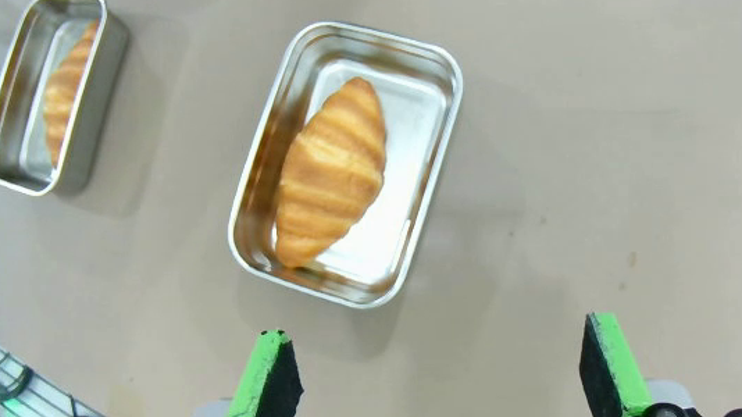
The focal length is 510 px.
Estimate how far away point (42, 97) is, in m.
0.395
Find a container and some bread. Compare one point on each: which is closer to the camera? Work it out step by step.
Container: pixel (360, 273), depth ≈ 38.0 cm
Bread: pixel (335, 161), depth ≈ 33.6 cm
Depths: 33.6 < 38.0
Answer: bread
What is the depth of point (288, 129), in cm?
35.8
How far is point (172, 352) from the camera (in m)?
0.384
